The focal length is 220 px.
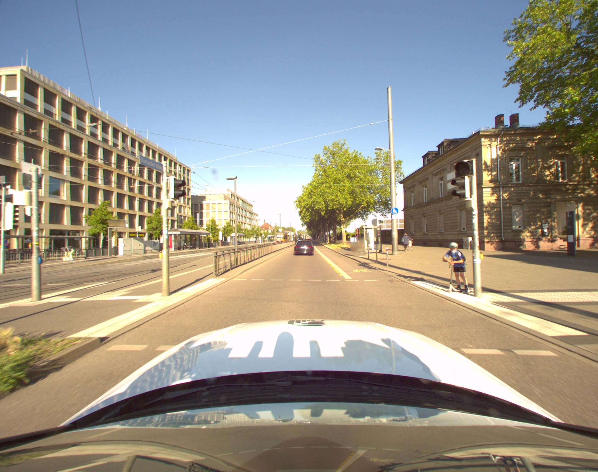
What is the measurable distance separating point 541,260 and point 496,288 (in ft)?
30.3

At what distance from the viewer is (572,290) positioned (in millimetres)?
6080

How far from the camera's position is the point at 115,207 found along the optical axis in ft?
139

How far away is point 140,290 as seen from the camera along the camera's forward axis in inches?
266

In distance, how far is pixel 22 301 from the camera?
5937 mm

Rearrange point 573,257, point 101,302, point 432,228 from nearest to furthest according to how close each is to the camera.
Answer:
point 101,302 < point 573,257 < point 432,228

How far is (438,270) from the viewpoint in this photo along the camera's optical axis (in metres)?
10.1

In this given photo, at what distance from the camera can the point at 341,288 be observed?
6.72 meters

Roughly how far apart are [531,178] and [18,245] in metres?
55.8

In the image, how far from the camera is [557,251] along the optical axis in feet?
50.8

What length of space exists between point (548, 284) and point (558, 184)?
18.4 metres

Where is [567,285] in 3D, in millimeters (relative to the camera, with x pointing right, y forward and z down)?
(7818, 6615, 1477)

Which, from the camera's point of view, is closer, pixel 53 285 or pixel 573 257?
pixel 53 285

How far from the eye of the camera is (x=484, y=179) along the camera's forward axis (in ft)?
60.8

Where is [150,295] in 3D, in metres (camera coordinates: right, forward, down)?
(-4.13, 6.06, 1.62)

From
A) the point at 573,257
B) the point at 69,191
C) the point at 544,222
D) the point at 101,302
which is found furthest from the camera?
the point at 69,191

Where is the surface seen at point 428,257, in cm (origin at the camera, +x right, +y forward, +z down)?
(835, 1486, 150)

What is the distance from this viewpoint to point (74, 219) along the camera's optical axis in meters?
35.1

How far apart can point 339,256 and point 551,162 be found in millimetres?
19048

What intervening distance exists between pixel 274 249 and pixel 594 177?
2776cm

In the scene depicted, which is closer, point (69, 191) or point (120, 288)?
point (120, 288)

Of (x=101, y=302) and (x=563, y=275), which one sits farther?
(x=563, y=275)

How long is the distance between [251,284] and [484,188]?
20.8m
